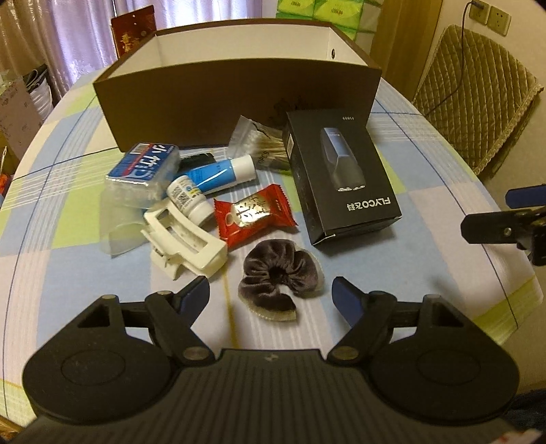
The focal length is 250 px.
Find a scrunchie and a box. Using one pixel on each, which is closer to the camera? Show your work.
Scrunchie: at (273, 262), depth ≈ 18.1 cm
Box: at (183, 90), depth ≈ 24.1 cm
Compare the depths: 18.1 < 24.1
Closer: scrunchie
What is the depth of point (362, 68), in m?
0.23
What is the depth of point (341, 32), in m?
0.33
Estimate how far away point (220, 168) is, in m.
0.25
